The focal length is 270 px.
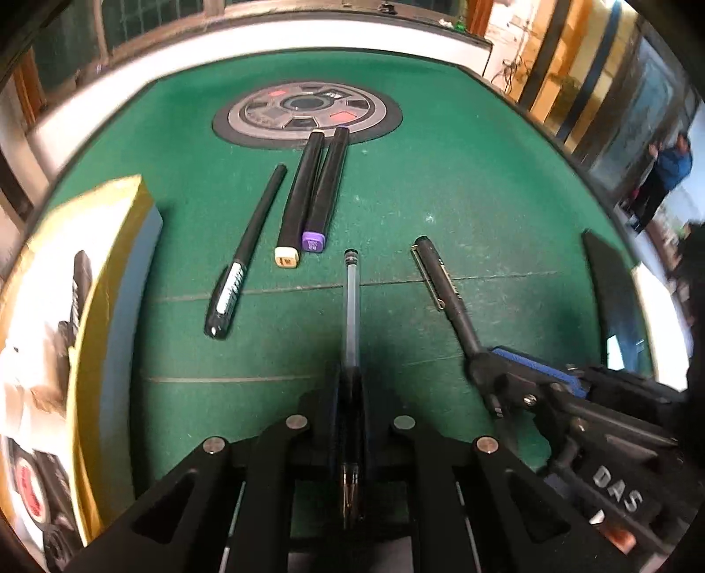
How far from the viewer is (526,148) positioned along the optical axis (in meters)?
0.29

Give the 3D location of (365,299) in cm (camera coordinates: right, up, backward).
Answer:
(0.8, -0.1, -15.0)

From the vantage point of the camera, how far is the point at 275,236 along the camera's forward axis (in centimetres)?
16.5

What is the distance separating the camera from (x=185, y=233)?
161mm

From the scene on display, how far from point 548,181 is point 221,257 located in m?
0.36

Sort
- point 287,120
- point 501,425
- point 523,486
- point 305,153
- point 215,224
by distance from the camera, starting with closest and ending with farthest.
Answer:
point 523,486, point 501,425, point 215,224, point 305,153, point 287,120

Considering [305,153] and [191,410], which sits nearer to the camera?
[191,410]

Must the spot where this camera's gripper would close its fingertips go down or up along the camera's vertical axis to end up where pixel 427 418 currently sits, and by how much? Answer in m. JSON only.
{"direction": "down", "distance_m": 0.025}

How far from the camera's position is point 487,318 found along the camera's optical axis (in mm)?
151

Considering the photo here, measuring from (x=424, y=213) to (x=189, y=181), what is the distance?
195 millimetres

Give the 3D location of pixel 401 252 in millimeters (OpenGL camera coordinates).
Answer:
(33, 29, -168)

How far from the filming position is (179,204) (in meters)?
0.17

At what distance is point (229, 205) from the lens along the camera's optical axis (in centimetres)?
17.5

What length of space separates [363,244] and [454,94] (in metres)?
0.41

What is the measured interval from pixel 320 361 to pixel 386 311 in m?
0.04

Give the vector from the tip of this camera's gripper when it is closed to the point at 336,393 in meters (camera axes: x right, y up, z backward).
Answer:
(-0.005, 0.000, 0.036)

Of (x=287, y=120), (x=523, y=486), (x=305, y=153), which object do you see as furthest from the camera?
(x=287, y=120)

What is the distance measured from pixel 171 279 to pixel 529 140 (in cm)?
49.3

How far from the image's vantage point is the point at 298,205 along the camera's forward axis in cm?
16.2

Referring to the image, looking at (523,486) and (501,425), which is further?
(501,425)

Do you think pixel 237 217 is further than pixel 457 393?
Yes

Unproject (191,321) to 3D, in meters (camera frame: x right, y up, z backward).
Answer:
(-0.089, -0.013, -0.133)

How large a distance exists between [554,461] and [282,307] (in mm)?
152

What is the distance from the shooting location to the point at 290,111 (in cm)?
25.1

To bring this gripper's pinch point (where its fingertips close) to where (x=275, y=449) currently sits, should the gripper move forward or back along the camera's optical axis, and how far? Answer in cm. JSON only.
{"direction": "back", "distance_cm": 6.5}

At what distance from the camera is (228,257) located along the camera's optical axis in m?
0.15

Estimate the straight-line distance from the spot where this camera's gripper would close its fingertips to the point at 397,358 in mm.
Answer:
25
